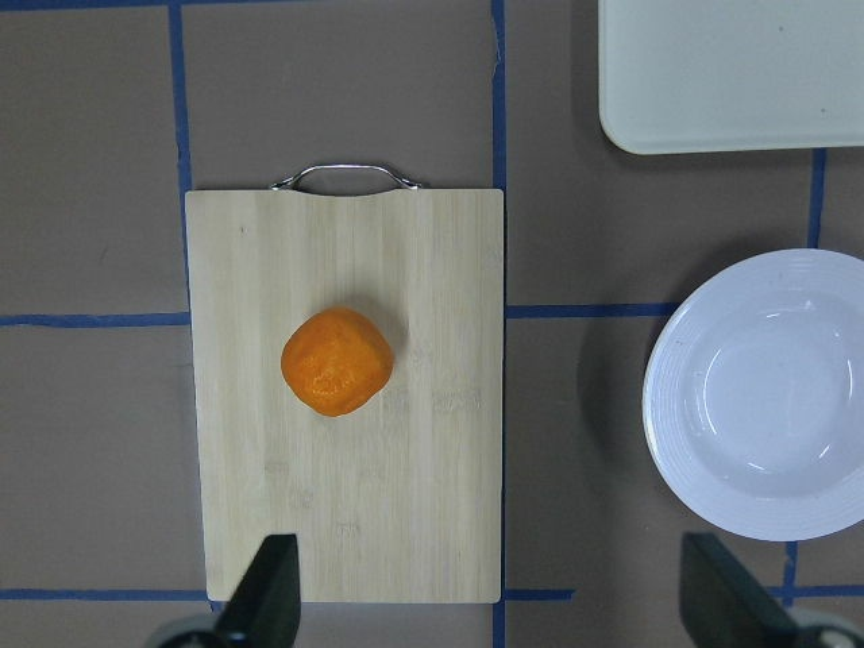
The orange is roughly eight centimetres across.
